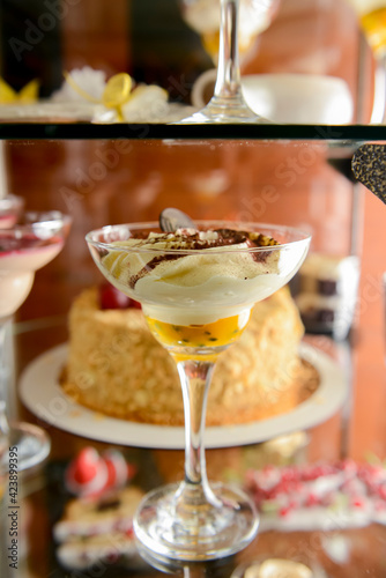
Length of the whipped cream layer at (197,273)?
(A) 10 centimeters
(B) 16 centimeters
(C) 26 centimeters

A

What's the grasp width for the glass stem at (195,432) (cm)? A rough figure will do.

1 centimeter

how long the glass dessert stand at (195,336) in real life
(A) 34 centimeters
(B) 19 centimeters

B

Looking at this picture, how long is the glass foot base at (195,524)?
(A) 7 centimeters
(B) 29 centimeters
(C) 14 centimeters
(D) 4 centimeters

A

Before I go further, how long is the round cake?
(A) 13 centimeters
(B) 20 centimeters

B

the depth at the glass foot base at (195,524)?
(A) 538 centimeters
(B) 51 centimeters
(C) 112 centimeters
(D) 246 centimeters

B

